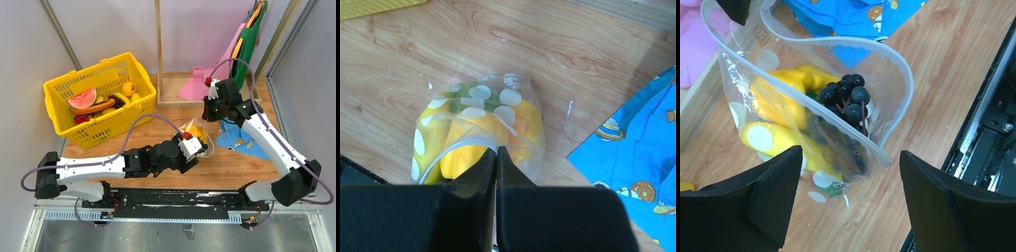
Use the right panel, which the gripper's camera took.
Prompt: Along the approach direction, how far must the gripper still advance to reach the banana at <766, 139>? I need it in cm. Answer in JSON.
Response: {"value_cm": 4.4}

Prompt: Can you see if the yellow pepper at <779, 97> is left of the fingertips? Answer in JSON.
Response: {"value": true}

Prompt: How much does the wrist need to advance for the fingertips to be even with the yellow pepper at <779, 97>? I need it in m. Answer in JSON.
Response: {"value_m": 0.070}

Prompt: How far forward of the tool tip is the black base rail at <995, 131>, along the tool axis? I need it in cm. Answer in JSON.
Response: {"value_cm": 12.2}

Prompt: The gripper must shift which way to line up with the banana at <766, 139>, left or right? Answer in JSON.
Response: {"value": "left"}

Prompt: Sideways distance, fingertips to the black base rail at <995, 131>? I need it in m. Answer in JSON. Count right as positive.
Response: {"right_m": 0.223}

